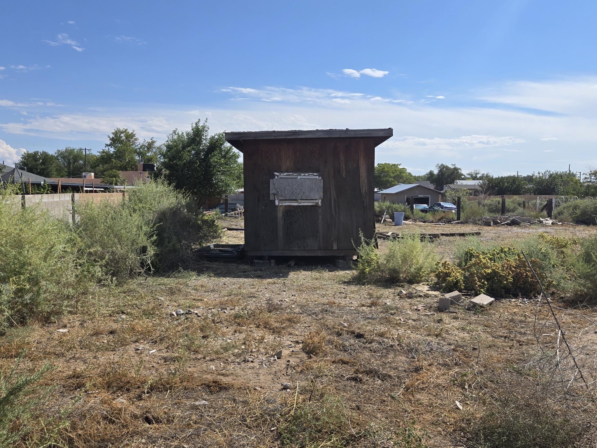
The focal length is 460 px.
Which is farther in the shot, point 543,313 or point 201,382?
point 543,313

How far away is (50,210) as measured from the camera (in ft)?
25.2

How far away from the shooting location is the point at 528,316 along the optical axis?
562cm

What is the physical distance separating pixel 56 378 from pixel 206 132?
18985 millimetres

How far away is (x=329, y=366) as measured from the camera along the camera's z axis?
4.06m

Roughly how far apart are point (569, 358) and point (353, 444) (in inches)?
81.5

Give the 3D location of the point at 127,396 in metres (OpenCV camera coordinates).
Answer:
(-1.28, 1.29, 3.51)

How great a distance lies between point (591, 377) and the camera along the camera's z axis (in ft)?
11.1

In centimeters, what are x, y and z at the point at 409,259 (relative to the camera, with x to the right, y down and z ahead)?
(193, 61, 782)

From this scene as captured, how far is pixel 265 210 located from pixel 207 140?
42.5 feet

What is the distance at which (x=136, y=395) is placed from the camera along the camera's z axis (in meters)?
3.53

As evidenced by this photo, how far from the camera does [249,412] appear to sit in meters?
3.25

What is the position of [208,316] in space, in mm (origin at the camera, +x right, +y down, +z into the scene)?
(-1111, 1141, 5739)

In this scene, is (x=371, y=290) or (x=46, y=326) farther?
(x=371, y=290)

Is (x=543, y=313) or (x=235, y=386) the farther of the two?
(x=543, y=313)

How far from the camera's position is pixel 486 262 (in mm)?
7030

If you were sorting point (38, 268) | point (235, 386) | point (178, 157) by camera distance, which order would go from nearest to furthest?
point (235, 386)
point (38, 268)
point (178, 157)

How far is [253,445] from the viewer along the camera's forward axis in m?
2.86

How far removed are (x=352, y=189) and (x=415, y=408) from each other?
6.74 m

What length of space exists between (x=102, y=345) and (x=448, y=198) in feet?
136

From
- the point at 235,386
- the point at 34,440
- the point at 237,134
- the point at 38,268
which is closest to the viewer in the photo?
the point at 34,440

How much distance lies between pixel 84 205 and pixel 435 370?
656 cm

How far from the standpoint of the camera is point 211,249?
11.3 meters
